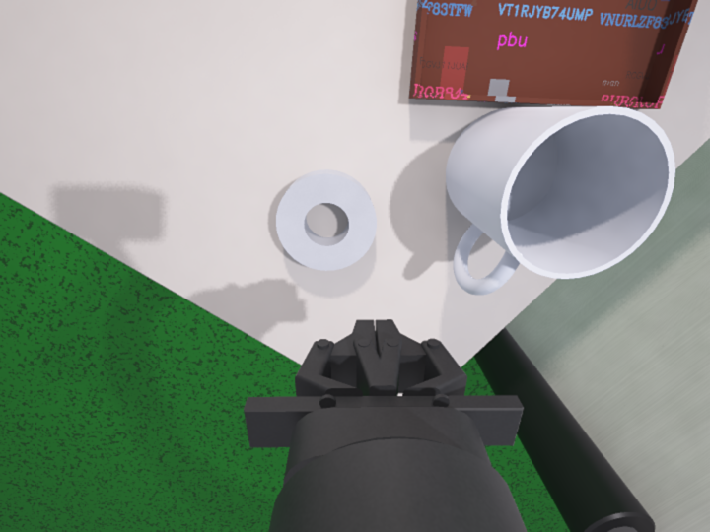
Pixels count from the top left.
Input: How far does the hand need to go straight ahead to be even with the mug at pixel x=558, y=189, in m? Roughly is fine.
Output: The forward offset of the mug at pixel x=558, y=189 from the gripper's fingertips along the tool axis is 0.12 m.
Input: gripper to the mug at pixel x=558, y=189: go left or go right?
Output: In the photo, the mug at pixel x=558, y=189 is found to the right of the gripper.
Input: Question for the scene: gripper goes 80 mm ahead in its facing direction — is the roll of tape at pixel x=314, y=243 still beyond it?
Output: yes
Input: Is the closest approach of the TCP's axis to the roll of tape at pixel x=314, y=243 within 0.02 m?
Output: no
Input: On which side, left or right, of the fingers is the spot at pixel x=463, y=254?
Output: Aligning the TCP with the spot at pixel x=463, y=254 requires a shift to the right.
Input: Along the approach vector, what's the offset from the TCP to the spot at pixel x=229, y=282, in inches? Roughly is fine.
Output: The along-axis distance from the fingertips to the spot at pixel x=229, y=282 works out to 5 in.
